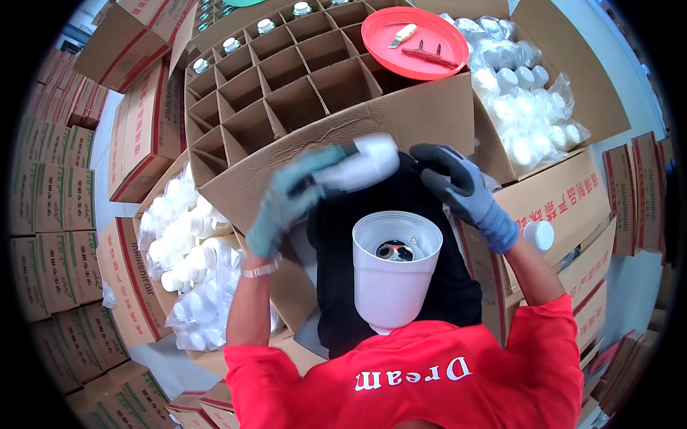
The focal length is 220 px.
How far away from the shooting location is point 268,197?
10.59 inches

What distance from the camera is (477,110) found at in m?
0.510

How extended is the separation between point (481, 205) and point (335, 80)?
0.396m

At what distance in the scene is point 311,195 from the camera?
0.250 metres

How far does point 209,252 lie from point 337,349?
0.505 meters

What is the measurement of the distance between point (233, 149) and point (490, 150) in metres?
0.685

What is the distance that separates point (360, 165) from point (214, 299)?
2.080ft

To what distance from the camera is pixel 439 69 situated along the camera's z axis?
367mm

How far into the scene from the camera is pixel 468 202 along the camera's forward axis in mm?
236

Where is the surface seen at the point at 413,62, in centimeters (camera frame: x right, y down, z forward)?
(14.9, -32.6, 37.5)

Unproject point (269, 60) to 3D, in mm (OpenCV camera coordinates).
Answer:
(-183, -370, 413)

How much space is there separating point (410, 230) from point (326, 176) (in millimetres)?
168

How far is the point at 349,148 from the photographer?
0.853 ft

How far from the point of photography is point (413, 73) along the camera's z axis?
35.2 centimetres

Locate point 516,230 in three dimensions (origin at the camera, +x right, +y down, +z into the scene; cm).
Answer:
(22.8, 2.3, 22.5)

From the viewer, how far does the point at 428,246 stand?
13.30 inches

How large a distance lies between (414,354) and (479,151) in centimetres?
60.5

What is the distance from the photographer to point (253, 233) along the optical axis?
279mm
